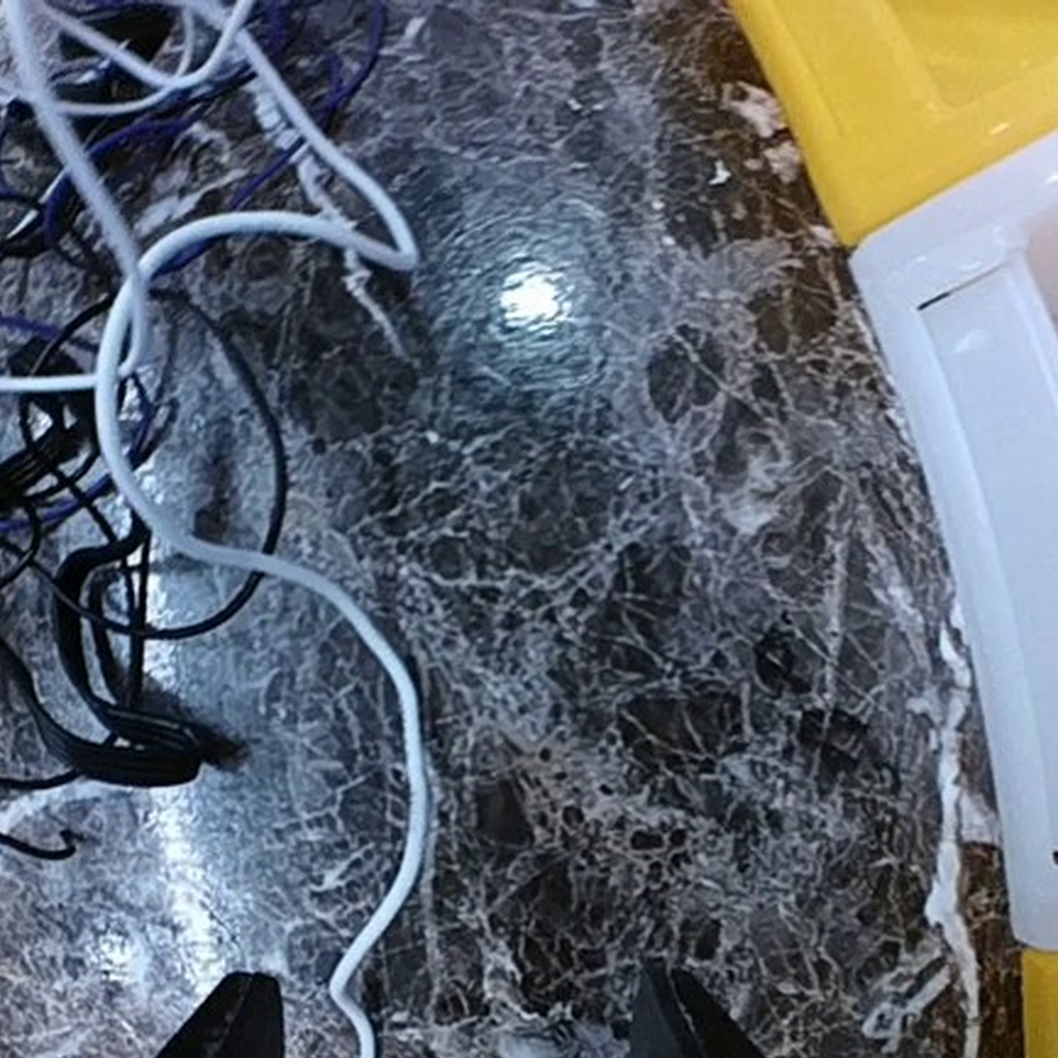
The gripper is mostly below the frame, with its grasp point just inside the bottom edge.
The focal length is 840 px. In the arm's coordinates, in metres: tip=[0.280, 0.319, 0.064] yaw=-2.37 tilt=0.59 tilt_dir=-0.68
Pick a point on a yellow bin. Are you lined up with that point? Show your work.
Yellow bin: at (907, 96)
Spot straight below the gripper: (481, 915)
Offset right in the image ≈ 0.077 m
Offset up in the image ≈ 0.133 m
Image right, in the arm's axes = (cos(yaw), sin(yaw)) = (cos(-2.37), sin(-2.37)) = (-0.717, -0.697)
Image up, in the arm's axes = (-sin(yaw), cos(yaw)) = (0.697, -0.717)
Move = offset right × image right + offset up × image up = 0.077 × (-0.717, -0.697) + 0.133 × (0.697, -0.717) = (0.037, -0.149) m
New position = tip + move = (0.280, 0.319) + (0.037, -0.149) = (0.317, 0.170) m
Distance to move = √(0.037² + (-0.149)²) = 0.154 m
Lined up (within 0.02 m)? 0.154 ≥ 0.02, so no
